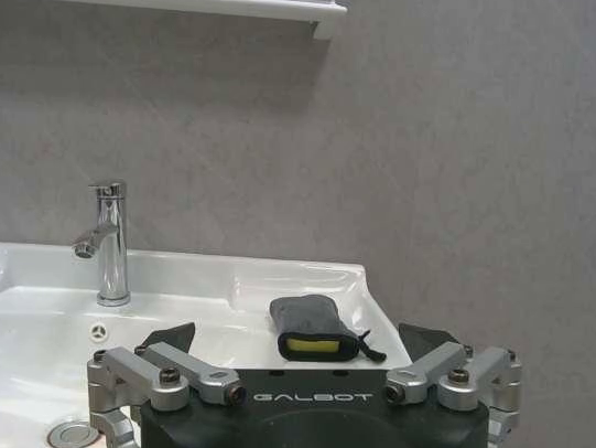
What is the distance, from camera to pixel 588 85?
2.416 feet

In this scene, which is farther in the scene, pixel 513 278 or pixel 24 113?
pixel 513 278

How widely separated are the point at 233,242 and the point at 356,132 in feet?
0.90

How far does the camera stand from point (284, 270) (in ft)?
2.35

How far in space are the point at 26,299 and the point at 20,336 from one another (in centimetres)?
7.0

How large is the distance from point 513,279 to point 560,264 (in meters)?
0.09

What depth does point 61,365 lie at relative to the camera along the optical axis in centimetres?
59.6

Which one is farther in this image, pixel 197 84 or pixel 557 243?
pixel 557 243

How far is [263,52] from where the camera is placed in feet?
2.25

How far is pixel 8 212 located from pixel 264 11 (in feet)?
1.72

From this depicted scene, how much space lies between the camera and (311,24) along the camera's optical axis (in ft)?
2.24

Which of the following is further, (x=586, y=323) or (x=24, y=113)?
(x=586, y=323)

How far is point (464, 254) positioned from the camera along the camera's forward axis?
2.514ft

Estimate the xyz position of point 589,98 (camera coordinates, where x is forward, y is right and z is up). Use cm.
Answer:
(74.0, 48.6, 20.8)

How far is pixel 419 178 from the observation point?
73.8 cm

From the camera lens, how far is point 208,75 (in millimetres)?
682

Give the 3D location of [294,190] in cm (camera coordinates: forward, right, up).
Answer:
(72.3, -0.6, 5.6)

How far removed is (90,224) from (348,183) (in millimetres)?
438

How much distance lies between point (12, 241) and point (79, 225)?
117 mm

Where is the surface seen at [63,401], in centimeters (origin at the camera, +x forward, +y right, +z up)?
(57.6, -32.8, -24.7)

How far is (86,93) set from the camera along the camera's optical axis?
67.0cm
